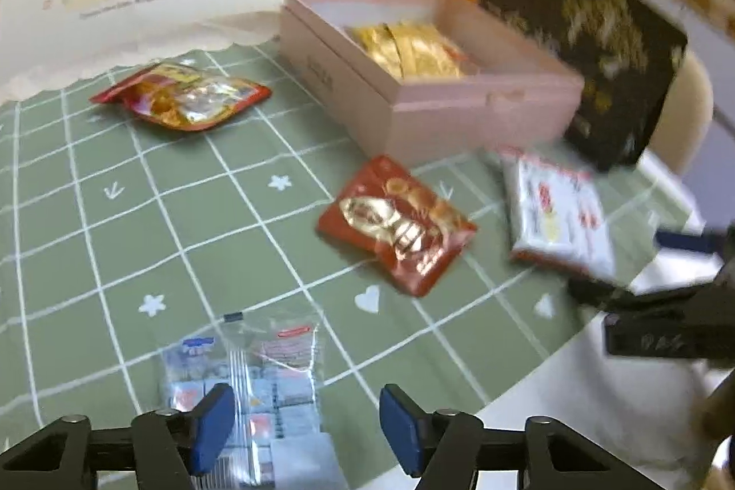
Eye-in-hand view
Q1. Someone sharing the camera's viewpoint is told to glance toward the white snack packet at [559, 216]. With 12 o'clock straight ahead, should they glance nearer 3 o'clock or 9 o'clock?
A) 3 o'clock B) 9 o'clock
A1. A

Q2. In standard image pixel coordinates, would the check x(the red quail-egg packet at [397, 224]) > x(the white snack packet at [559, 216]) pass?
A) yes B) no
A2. B

